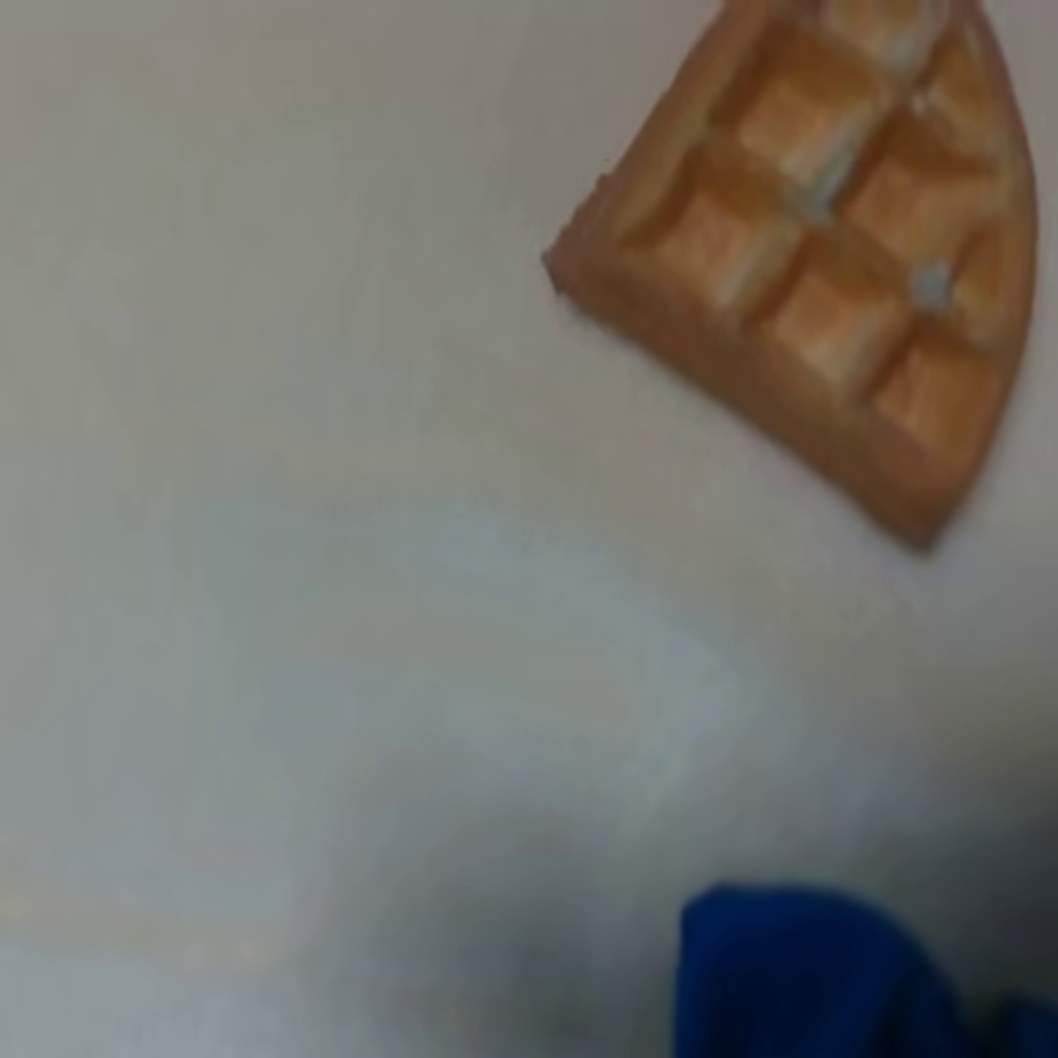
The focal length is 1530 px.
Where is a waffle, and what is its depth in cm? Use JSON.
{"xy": [809, 233], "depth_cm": 25.4}
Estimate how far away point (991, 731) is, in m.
0.304
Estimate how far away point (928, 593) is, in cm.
30.1
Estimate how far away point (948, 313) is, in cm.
25.7
